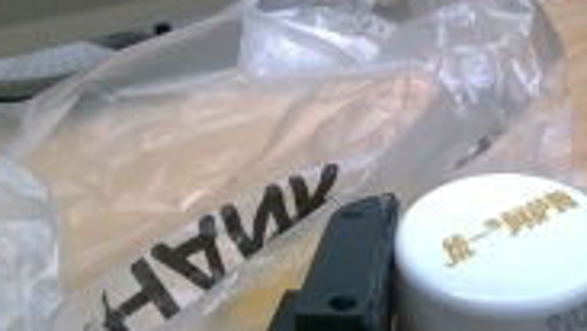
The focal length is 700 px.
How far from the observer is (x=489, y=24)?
308mm

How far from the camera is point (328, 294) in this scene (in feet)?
0.247

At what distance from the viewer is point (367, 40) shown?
0.356m

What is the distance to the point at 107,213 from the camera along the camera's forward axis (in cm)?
36.8

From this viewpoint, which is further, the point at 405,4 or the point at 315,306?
the point at 405,4

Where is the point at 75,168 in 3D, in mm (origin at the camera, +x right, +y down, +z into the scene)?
(-104, 2, 371)

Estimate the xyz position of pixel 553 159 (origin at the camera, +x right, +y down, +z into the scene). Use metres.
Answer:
(0.117, -0.003, 0.299)

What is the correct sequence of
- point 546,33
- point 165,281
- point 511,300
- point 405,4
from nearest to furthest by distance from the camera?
point 511,300 → point 165,281 → point 546,33 → point 405,4

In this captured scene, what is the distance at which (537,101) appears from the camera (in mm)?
294

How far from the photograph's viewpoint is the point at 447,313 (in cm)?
7.3

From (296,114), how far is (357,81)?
3.3 cm

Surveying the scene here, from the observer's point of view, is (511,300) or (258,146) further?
(258,146)

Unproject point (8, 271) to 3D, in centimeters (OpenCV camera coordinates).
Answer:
(-8.2, 3.2, 22.2)

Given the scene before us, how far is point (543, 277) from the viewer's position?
0.234ft

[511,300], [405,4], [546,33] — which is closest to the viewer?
[511,300]

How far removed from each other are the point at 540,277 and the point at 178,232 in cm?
19.5

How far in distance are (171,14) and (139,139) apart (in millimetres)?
1197

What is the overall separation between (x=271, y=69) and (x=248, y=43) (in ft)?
0.061

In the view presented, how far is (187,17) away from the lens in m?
1.535

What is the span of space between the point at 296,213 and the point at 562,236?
0.192 metres

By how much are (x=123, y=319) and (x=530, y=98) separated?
18.1 centimetres

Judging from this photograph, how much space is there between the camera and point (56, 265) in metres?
0.228
